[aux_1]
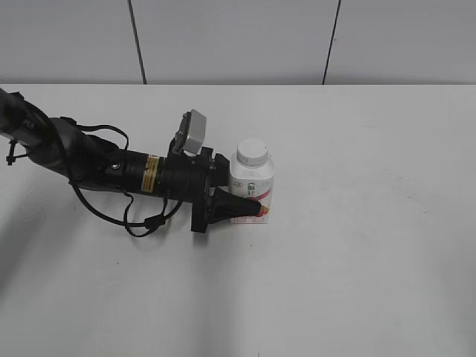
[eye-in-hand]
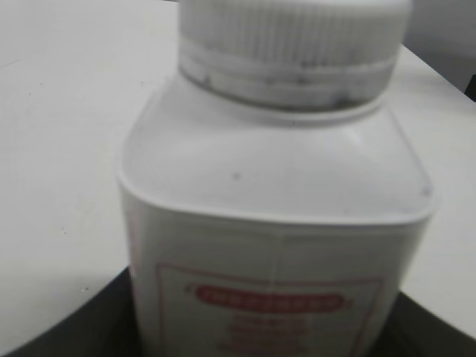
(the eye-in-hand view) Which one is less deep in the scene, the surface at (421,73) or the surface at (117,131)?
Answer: the surface at (117,131)
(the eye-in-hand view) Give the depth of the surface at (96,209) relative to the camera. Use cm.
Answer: 16.9 centimeters
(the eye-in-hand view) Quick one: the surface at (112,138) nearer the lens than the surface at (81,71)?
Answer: yes
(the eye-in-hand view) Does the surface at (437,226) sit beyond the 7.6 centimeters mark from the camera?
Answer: yes
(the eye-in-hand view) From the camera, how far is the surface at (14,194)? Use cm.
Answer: 17.1 centimeters
